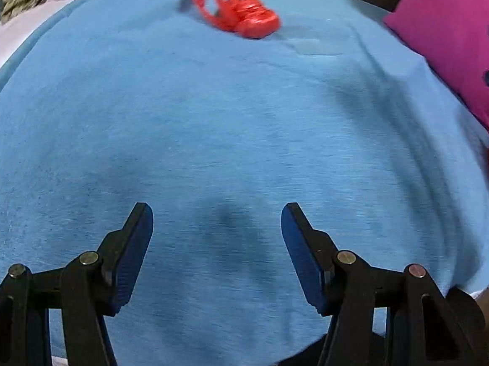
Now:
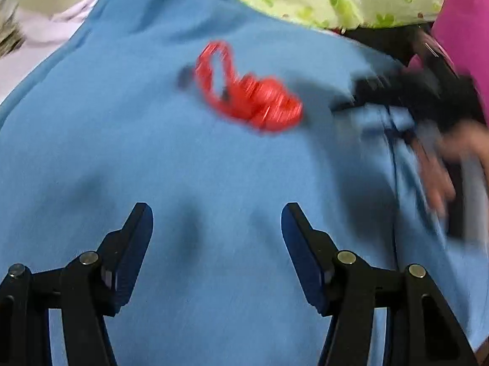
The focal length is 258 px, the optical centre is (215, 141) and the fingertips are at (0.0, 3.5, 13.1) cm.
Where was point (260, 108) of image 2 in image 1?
[243, 17]
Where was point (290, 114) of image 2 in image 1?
[267, 21]
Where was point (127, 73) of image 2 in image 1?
[138, 6]
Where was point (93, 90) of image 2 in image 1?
[110, 18]
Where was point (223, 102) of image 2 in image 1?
[214, 16]
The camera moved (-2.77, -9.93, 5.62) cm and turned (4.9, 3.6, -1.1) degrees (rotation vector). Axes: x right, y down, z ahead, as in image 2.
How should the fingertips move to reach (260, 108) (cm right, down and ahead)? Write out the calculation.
Match in image 1: (243, 17)
Lens distortion: too large to triangulate
Depth by eye ≈ 26.5 cm
Right of the camera = (x − centre x) × depth ÷ focal length = (260 − 215) × 26.5 ÷ 258 = 4.6 cm
Down from the camera = (y − centre y) × depth ÷ focal length = (108 − 141) × 26.5 ÷ 258 = -3.4 cm
Offset = (right, down, depth) − fingertips = (4.6, -3.4, 26.5) − (0.0, 3.5, 13.1) = (4.6, -6.9, 13.4) cm
Between the fingers? no
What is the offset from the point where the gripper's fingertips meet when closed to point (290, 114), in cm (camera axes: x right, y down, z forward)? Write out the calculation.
Match in image 1: (267, 21)
Lens distortion: too large to triangulate
Depth by eye ≈ 26.2 cm
Right of the camera ≈ 7.8 cm
Down from the camera ≈ -2.8 cm
Offset = (right, down, depth) − fingertips = (7.8, -2.8, 26.2) − (0.0, 3.5, 13.1) = (7.8, -6.3, 13.1) cm
Between the fingers? no
